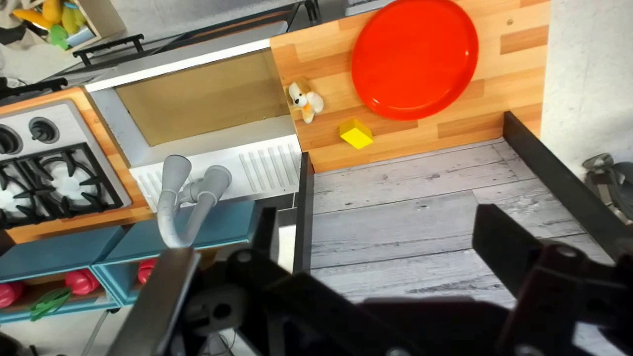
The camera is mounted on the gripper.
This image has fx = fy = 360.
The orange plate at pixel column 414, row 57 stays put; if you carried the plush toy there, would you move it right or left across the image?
right

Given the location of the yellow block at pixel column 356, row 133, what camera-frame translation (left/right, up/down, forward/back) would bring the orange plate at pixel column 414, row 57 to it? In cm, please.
8.0 to the left, 10.8 down, 3.6 forward

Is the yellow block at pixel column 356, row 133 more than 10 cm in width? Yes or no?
no

